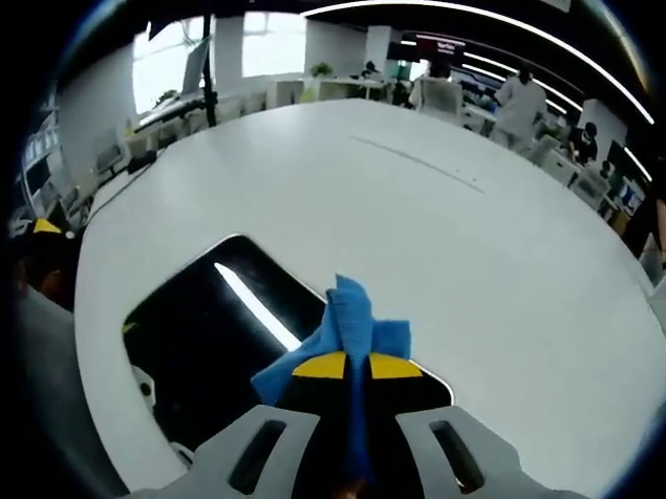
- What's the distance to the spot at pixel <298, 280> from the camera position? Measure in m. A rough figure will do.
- Around 0.17 m.
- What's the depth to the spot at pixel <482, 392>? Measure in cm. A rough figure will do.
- Around 11 cm.
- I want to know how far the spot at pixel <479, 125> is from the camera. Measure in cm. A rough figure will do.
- Around 170 cm.
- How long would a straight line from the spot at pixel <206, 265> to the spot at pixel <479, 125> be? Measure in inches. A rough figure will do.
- Around 103 in.
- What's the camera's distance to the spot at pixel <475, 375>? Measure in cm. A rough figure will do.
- Around 12 cm.
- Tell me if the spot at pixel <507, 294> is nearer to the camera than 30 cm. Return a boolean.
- True
